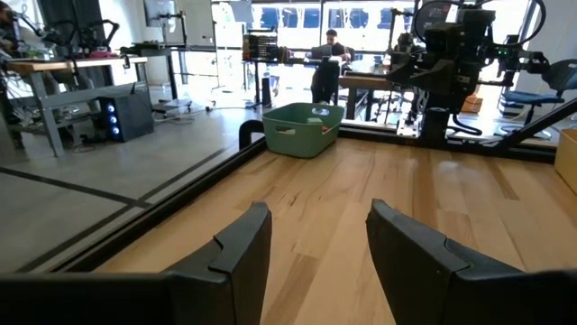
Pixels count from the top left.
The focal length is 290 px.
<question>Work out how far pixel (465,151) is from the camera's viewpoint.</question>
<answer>0.65 meters</answer>
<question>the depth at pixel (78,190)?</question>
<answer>1.89 meters</answer>
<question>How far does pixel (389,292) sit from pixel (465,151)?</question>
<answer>0.67 meters</answer>
